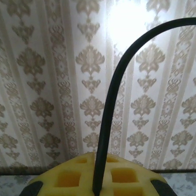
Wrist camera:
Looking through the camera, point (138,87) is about 44 cm away.
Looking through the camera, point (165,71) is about 42 cm away.
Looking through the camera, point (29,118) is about 50 cm away.
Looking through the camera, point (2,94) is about 45 cm away.
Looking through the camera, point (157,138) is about 55 cm away.
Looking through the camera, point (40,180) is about 6 cm away.
